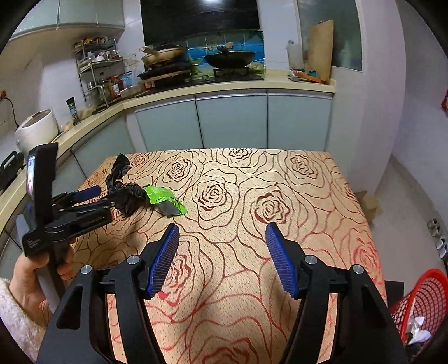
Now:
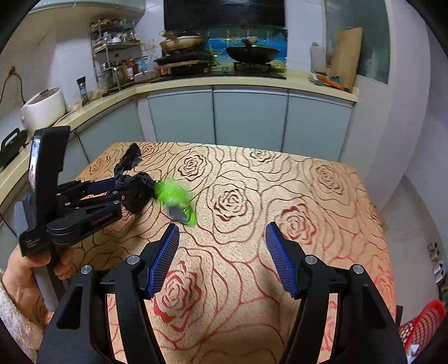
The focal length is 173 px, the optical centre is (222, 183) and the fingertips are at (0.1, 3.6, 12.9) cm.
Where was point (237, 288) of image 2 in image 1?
[220, 264]
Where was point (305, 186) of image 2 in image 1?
[279, 175]
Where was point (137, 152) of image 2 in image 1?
[125, 162]
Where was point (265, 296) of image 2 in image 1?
[246, 269]
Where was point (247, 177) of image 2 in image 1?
[226, 173]
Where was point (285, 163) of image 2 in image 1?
[261, 157]
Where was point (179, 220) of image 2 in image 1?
[169, 214]
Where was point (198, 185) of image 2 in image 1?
[184, 184]
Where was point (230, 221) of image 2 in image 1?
[212, 210]
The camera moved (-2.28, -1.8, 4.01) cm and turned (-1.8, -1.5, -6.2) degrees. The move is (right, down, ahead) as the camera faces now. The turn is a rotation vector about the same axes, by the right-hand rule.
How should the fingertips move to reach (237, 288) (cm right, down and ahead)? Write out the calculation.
Same point in image 1: (220, 264)
Lens distortion: too large to triangulate
Estimated depth ~ 15.5 cm
Right of the camera ~ 1.5 cm
Down from the camera ~ 10.9 cm
Offset = (right, down, depth) - fingertips = (1.5, 10.9, 15.5) - (0.1, 3.6, 12.9) = (1.4, 7.3, 2.6) cm
Between the fingers? no
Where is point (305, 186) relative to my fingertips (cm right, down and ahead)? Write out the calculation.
Same point in image 1: (279, 175)
Lens distortion: too large to triangulate
Estimated depth ~ 26.8 cm
Right of the camera ~ 13.9 cm
Down from the camera ~ 0.4 cm
Offset = (right, down, depth) - fingertips = (13.9, 0.4, 26.8) - (0.1, 3.6, 12.9) = (13.8, -3.2, 13.9) cm
Between the fingers? no
